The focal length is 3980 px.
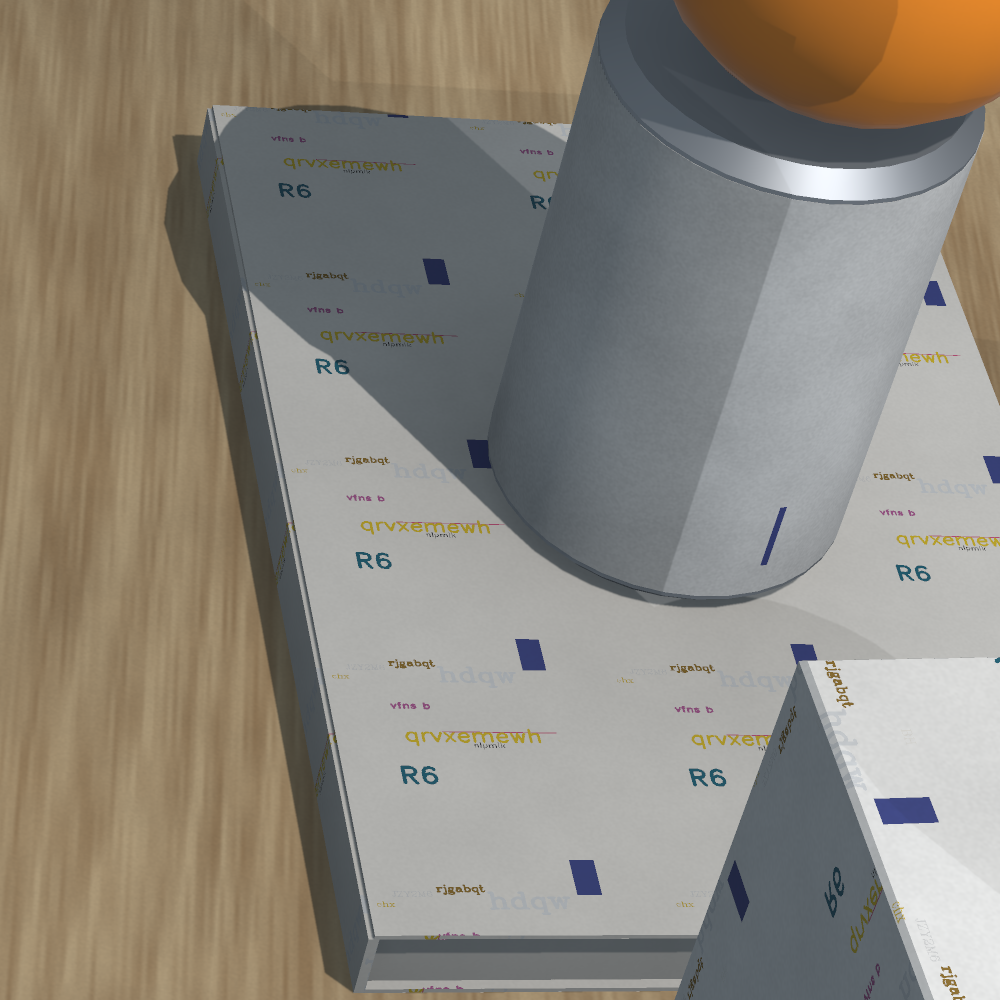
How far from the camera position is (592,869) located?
728 millimetres

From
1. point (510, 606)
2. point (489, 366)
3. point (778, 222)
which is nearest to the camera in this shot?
point (778, 222)

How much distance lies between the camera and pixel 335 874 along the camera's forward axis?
0.732 m

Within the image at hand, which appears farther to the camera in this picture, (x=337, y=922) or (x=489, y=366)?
(x=489, y=366)

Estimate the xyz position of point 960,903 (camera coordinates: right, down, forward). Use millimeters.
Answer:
(58, 51, 498)

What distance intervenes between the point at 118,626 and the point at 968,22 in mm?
208

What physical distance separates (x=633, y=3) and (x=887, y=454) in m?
0.137

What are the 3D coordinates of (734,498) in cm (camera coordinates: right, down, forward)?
(4.5, 0.0, 76.2)

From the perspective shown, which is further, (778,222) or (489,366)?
(489,366)

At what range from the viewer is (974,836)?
0.507 metres

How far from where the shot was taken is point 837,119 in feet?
2.311

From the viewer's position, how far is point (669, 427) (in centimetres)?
75.1

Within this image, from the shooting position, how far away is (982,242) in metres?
0.918

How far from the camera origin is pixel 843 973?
0.511 m

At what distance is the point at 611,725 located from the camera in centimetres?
75.6

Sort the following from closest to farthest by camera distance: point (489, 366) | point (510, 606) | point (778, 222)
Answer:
point (778, 222) < point (510, 606) < point (489, 366)

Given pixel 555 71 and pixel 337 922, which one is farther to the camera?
pixel 555 71

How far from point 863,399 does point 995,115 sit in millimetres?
215

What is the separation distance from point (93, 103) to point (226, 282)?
0.225 ft

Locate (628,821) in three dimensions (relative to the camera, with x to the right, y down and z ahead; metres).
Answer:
(0.024, 0.060, 0.739)

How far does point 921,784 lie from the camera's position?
512 millimetres

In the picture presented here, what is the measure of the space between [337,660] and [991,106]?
282 millimetres

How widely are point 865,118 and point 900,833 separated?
22.4cm
